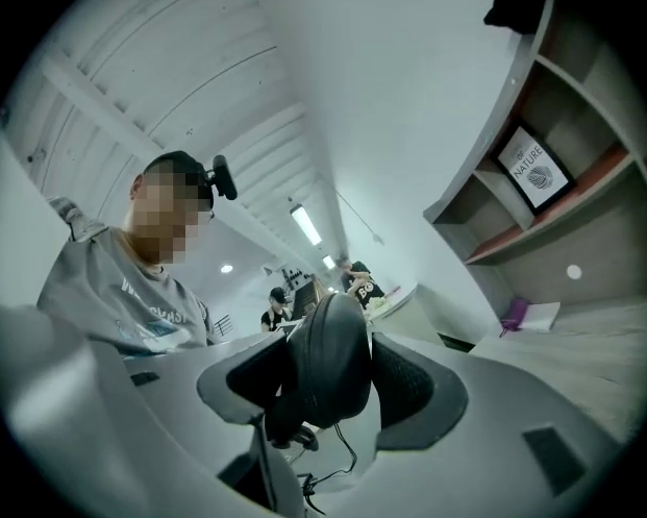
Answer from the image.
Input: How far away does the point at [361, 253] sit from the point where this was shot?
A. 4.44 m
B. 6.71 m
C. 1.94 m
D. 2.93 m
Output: D.
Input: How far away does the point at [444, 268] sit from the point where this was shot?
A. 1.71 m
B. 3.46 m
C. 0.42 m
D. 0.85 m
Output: D.
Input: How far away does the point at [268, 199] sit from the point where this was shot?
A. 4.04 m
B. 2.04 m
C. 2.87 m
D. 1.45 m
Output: B.
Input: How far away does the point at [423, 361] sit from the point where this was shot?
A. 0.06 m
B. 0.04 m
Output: A.
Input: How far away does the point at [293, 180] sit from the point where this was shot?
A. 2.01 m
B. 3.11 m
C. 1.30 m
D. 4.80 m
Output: A.
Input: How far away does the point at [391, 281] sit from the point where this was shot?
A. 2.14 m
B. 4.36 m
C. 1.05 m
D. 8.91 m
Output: A.
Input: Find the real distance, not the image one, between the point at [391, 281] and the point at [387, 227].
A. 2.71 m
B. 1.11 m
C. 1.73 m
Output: B.
